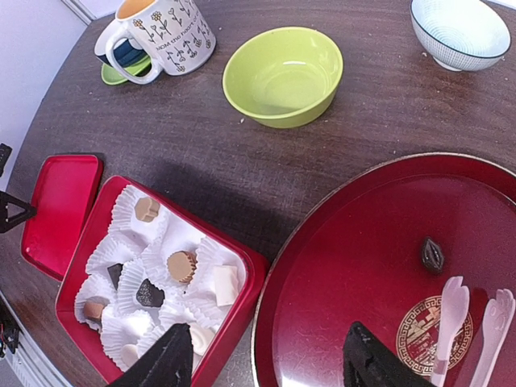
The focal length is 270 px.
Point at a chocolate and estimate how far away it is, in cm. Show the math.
Position in the image: (181, 264)
Opposite edges: (179, 282), (183, 250)
Size in pixels = √((183 - 179)² + (282 - 250)²) = 32 px
Actual size ≈ 3.0 cm
Depth = focal length × actual size / size in pixels = 270 × 3.0 / 32 = 25.3 cm
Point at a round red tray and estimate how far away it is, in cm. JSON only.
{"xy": [347, 265], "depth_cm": 21.3}
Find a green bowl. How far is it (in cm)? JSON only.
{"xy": [282, 76], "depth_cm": 27.3}
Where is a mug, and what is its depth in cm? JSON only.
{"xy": [164, 35], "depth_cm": 26.6}
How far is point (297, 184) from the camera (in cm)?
24.9
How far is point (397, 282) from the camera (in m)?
0.196
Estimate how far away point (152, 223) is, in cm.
27.7
